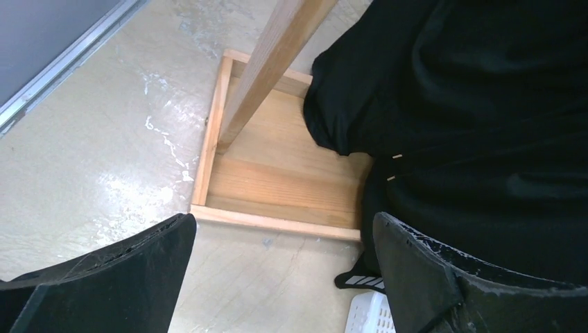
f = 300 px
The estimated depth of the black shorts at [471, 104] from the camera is 0.300 m.
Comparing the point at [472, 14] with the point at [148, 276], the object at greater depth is the point at [472, 14].
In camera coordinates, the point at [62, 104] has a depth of 0.368 m.
